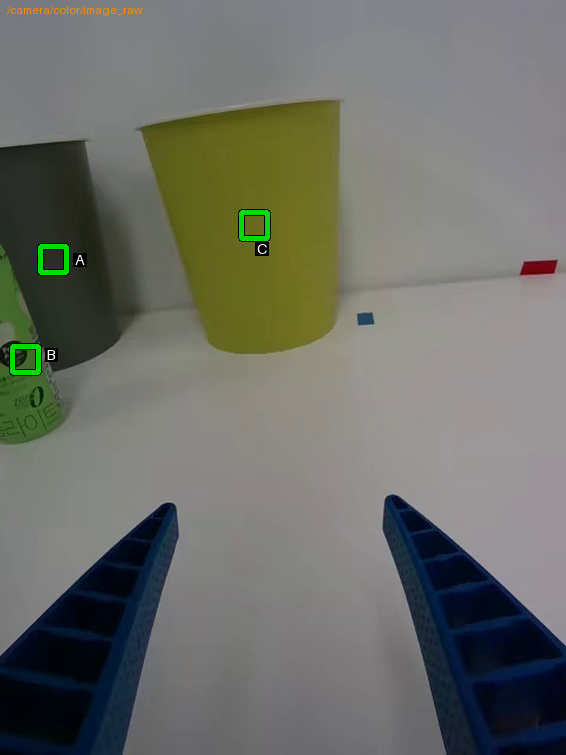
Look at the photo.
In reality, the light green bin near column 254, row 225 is seventeen centimetres wide.
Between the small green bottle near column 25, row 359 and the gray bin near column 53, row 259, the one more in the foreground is the small green bottle.
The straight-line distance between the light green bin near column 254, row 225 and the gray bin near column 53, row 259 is twenty-two centimetres.
